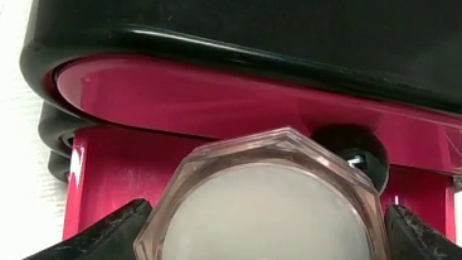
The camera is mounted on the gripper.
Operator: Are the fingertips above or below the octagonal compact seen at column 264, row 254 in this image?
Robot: Above
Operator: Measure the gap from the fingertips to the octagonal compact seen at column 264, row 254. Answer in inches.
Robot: Approx. 1.1 in
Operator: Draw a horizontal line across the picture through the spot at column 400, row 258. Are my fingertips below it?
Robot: No
